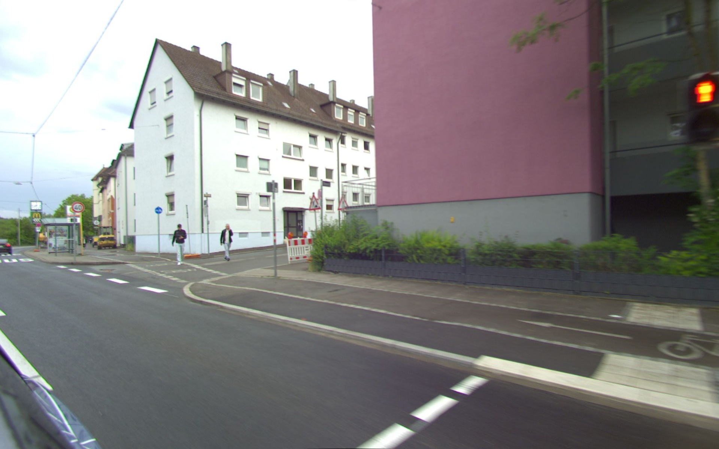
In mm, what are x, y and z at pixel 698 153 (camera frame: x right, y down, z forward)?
(6693, -1325, 7265)

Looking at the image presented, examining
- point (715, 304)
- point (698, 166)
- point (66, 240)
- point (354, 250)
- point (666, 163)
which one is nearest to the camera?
point (715, 304)

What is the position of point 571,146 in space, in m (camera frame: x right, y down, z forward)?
(5.06, -1.73, 8.69)

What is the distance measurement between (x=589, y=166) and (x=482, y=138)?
268 centimetres

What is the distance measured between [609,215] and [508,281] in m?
3.36

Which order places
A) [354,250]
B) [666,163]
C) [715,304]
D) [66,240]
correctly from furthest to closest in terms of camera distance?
[66,240] → [354,250] → [666,163] → [715,304]

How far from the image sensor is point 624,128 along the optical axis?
10.5 m

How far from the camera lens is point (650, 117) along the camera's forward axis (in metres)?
10.2

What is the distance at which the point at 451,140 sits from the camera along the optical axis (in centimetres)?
1062

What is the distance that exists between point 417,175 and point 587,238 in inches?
188

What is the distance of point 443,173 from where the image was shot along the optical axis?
10.8m

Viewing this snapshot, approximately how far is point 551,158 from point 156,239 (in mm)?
26731

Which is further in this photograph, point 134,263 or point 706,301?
point 134,263

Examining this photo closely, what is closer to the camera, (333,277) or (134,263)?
(333,277)

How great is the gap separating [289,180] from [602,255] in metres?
25.8

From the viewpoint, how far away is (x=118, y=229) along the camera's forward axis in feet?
150

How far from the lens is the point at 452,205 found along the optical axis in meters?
10.6

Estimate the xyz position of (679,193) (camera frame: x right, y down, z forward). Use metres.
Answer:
(8.53, -0.75, 9.79)

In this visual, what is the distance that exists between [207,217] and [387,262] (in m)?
15.0

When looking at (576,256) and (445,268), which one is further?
(445,268)

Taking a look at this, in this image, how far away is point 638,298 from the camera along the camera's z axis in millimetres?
7101

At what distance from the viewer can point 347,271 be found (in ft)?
39.5

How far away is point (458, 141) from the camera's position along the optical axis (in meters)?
10.5
